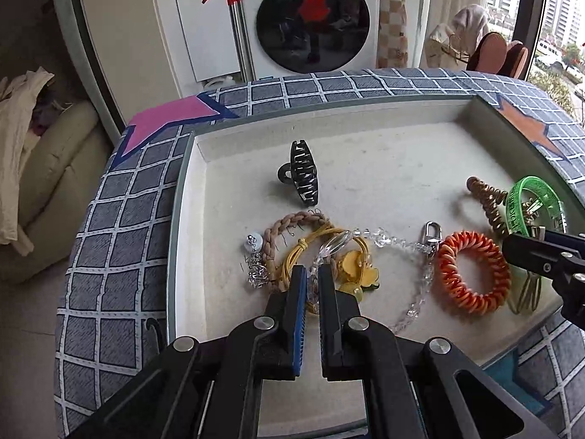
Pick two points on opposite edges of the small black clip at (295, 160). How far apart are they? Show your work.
True size: about 3.6 cm
Opposite edges: (294, 141), (299, 196)
Apparent size = sqrt((299 - 294)^2 + (196 - 141)^2) = 55 px
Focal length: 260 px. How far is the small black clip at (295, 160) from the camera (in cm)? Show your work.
Distance = focal length * true size / apparent size = 260 * 3.6 / 55 = 17.0 cm
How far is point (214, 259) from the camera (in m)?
0.153
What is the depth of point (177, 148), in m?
0.238
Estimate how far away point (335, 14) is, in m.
0.876
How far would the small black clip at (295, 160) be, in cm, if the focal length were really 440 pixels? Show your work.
Distance = focal length * true size / apparent size = 440 * 3.6 / 55 = 28.8 cm
